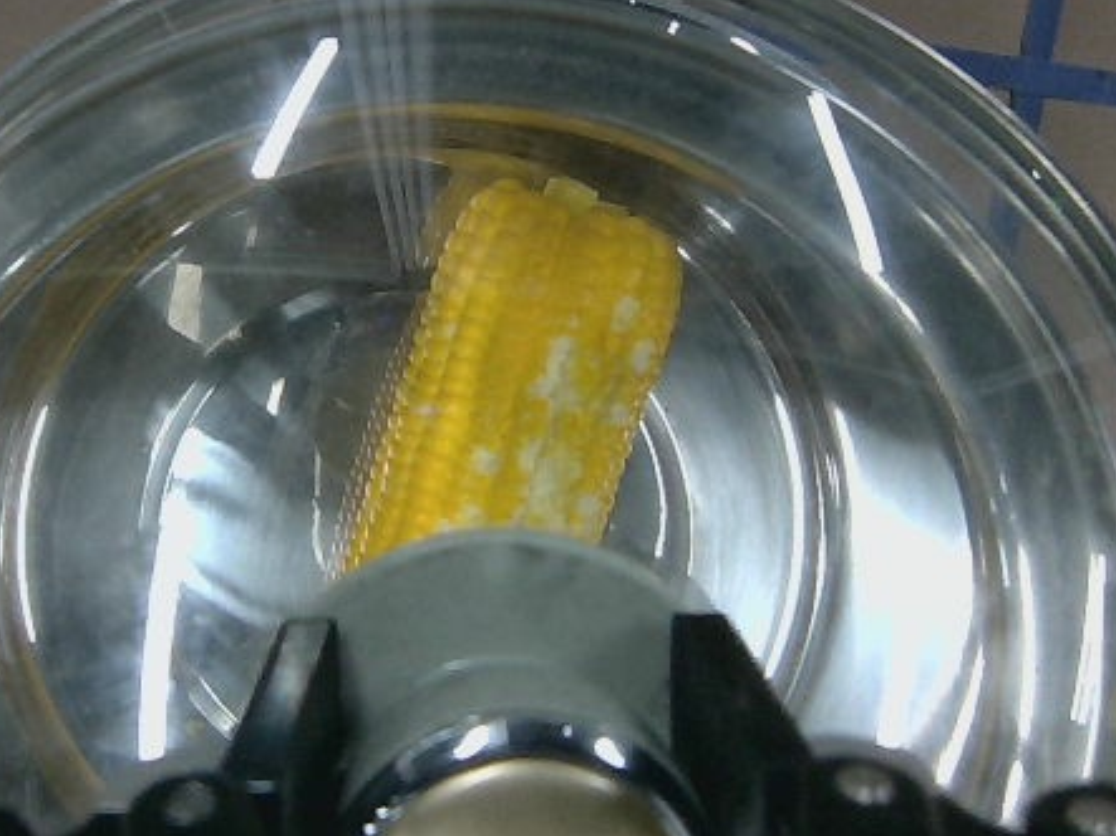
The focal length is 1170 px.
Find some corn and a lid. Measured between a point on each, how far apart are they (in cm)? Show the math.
Corn: pixel (545, 326), depth ~ 23.2 cm
Lid: pixel (46, 446), depth ~ 25.0 cm
Difference in the image plane ~ 10.8 cm
Depth difference = 25.0 - 23.2 = 1.8 cm
Total distance = sqrt(difference in the image plane**2 + depth difference**2) = sqrt(10.8**2 + 1.8**2) = 10.9 cm
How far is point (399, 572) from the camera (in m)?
0.154
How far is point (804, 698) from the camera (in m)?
0.270
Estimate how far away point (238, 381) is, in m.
0.288
